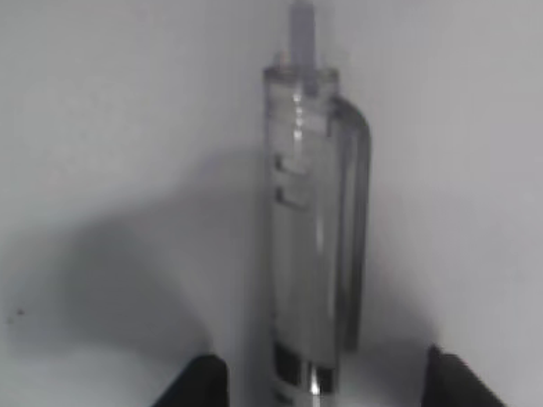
Operator: Tell me the distance from the viewpoint to the silver barrel seen at column 310, row 331.
Robot: Around 10.7 cm
Operator: How far away from the viewer does the point at column 6, row 96 sit?
Robot: Around 10.2 cm
Operator: Measure the straight-line distance from the silver barrel seen at column 310, row 331 to the point at column 430, row 374.
Robot: Around 2.1 cm
Operator: How much distance separates the camera from the point at column 226, row 323?
Robot: Around 11.5 cm
Operator: Checking: how far is the point at column 15, row 182 from my camera right now?
Robot: Around 10.7 cm
Operator: distance from camera to the point at column 430, row 374?
Robot: Around 10.9 cm
Operator: I'd like the distance from the camera to the point at column 535, row 384.
Robot: Around 11.8 cm
